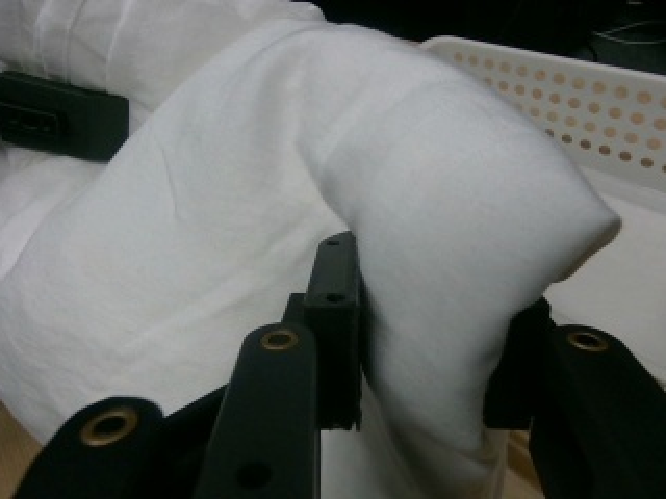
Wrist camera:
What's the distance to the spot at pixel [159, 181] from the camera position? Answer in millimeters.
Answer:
136
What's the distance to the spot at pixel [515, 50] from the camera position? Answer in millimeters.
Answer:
337
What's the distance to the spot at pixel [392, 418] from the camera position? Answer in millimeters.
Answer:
86
